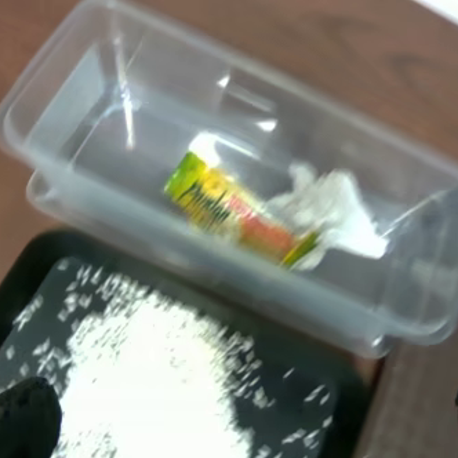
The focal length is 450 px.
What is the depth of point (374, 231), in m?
0.393
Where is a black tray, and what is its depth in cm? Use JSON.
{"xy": [287, 351], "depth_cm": 36.4}
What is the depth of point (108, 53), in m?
0.348
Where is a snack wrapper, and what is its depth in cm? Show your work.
Location: (226, 211)
Edges: (172, 174), (300, 258)
Size in pixels = sqrt((300 - 172)^2 + (258 - 174)^2) = 153 px
Actual size ≈ 12.9 cm
Distance = focal length * actual size / size in pixels = 450 * 12.9 / 153 = 37.9 cm
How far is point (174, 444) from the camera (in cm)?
32.6
